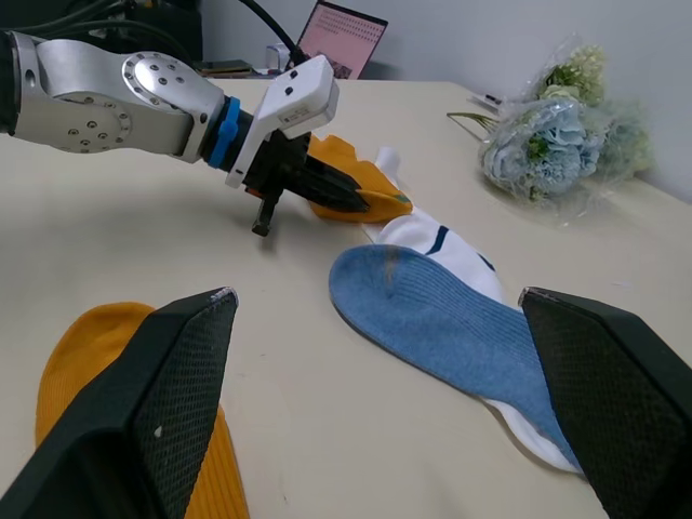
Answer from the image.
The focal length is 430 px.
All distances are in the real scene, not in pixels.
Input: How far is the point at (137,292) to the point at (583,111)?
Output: 50.0 centimetres
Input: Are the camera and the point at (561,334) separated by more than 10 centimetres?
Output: nope
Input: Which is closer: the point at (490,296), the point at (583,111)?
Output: the point at (490,296)
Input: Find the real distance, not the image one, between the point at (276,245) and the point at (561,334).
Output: 26.6 centimetres
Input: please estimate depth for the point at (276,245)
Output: 33.1 centimetres
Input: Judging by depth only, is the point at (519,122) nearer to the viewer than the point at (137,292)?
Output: nope
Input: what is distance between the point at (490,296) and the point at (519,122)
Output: 28.8 centimetres
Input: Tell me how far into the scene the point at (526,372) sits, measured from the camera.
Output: 25.5 centimetres
